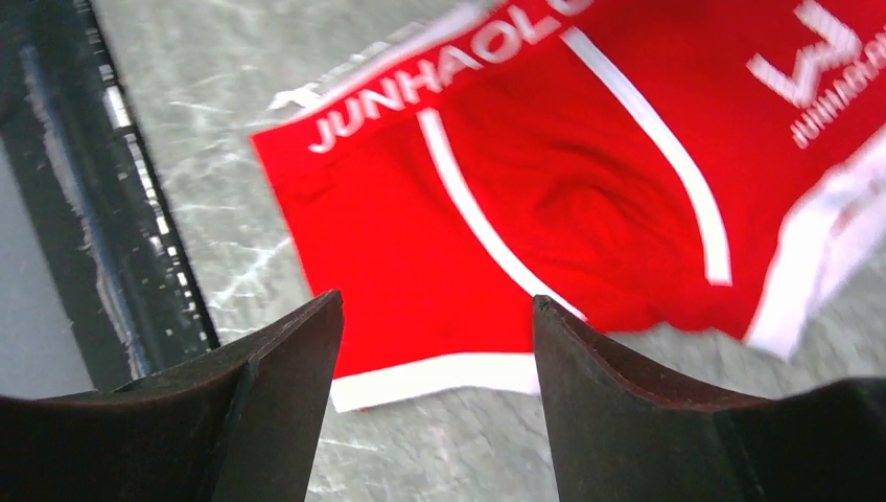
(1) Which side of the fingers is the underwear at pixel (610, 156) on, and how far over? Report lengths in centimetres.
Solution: Roughly 8.6 cm to the right.
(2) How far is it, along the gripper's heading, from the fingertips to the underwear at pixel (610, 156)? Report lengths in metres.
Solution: 0.102 m in the pointing direction.
